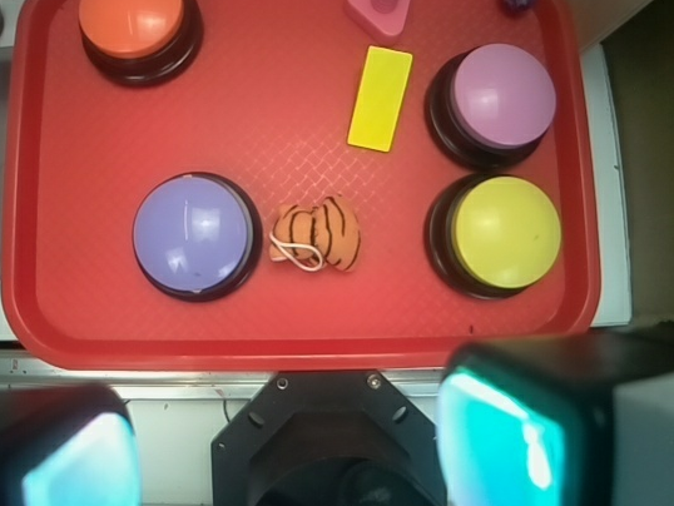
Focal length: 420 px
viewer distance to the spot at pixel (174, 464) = 27.0 centimeters
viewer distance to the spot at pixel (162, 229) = 24.5 centimeters
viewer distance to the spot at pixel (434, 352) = 27.5 centimeters
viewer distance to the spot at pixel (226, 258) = 25.2 centimeters
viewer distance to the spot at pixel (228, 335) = 27.3 centimeters
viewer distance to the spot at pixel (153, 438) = 26.9 centimeters
